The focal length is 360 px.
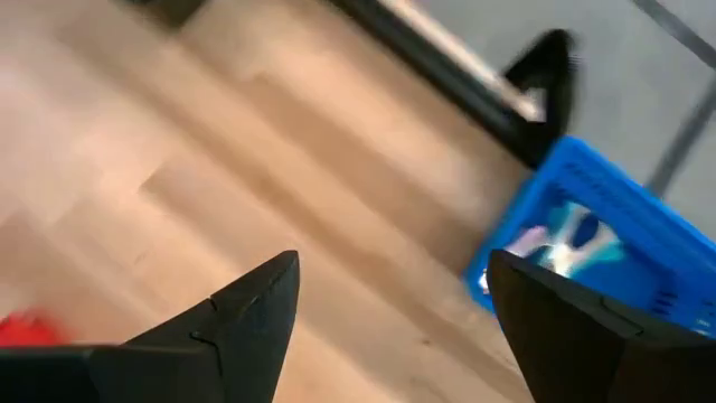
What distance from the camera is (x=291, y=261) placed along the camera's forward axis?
9.6 centimetres

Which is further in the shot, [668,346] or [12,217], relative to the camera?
[12,217]

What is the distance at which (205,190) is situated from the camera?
0.236m

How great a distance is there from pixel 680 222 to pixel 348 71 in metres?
0.232

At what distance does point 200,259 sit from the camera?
0.755 ft

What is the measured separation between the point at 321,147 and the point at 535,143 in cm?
14.7

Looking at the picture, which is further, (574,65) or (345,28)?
(345,28)

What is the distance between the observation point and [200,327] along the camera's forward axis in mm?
62

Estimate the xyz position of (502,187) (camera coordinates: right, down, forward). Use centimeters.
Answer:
(10.1, -1.0, 26.3)

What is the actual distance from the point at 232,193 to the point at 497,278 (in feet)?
0.617

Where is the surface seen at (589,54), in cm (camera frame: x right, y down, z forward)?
(67.3, -44.1, 107.1)

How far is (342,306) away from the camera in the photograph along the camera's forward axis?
0.238 metres

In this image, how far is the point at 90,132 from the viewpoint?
232mm

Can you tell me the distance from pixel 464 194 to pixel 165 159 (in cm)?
20.5

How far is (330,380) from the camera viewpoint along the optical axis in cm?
23.1

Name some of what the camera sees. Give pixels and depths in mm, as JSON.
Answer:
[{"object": "basket", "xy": [593, 235], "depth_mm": 255}]

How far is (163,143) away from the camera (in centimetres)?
23.7
